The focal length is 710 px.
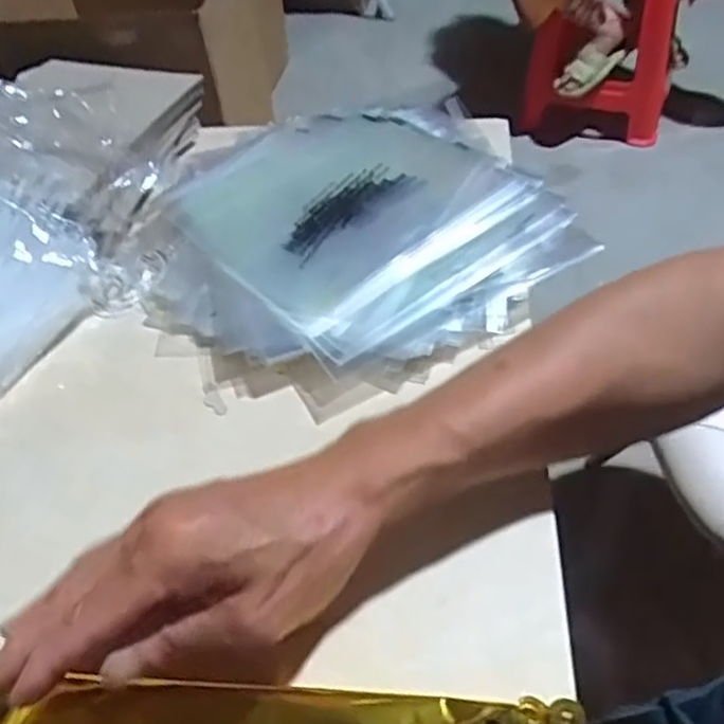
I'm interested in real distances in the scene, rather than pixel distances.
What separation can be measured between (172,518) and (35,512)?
0.522 ft

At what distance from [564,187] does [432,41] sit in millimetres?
752

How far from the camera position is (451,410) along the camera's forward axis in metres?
0.324

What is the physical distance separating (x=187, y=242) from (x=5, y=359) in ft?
0.471

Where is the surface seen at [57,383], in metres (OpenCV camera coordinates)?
(-0.196, 0.014, 0.457)

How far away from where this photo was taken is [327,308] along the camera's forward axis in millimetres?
445

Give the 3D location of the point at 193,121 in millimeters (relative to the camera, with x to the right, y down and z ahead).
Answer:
(-151, -215, 633)

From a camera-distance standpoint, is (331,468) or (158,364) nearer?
(331,468)

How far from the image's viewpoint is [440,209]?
1.628ft

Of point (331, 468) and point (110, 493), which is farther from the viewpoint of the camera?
point (110, 493)

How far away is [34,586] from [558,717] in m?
0.266

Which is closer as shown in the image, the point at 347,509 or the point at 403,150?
the point at 347,509

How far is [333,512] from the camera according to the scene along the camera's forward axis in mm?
291

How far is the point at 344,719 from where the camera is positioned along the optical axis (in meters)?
0.304

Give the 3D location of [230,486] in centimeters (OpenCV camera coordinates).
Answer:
(-5.5, 5.2, 29.5)

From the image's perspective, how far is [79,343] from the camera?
0.480m

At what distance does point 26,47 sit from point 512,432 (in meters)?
1.420

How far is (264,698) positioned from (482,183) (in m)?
0.362

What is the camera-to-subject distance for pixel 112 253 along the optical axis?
533mm

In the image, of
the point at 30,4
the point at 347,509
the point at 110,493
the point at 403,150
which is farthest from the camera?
the point at 30,4

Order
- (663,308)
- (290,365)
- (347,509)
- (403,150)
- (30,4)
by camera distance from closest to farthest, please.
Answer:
(347,509)
(663,308)
(290,365)
(403,150)
(30,4)

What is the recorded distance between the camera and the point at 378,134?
571 millimetres

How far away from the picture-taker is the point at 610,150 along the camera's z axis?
6.002ft
